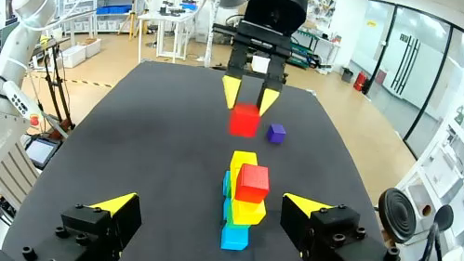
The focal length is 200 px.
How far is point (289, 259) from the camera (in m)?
0.224
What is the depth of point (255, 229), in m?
0.261
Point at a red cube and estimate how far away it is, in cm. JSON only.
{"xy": [252, 189], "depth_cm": 18.9}
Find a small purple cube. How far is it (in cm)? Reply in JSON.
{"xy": [277, 134], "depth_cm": 42.0}
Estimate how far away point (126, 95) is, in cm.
48.1
